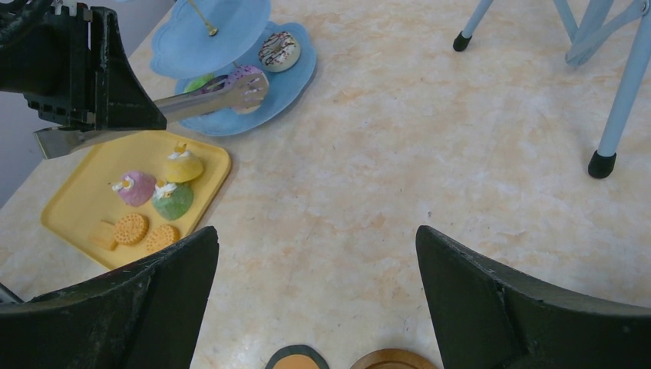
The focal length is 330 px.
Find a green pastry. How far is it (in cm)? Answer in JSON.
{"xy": [173, 197], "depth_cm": 45.3}
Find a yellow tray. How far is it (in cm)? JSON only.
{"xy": [84, 203], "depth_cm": 54.3}
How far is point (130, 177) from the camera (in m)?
0.495
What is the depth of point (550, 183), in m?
0.347
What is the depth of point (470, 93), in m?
0.430
